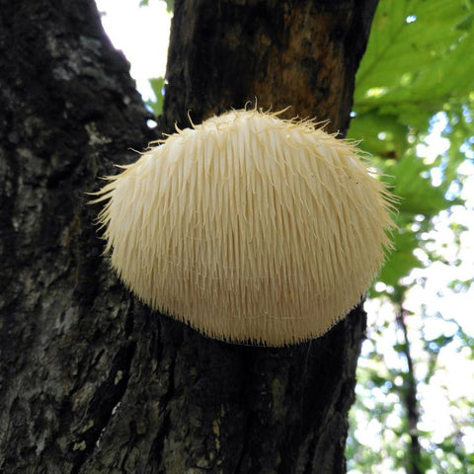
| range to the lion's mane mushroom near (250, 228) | 33.1 cm |
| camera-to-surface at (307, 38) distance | 43.2 cm |
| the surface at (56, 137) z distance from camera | 43.9 cm |
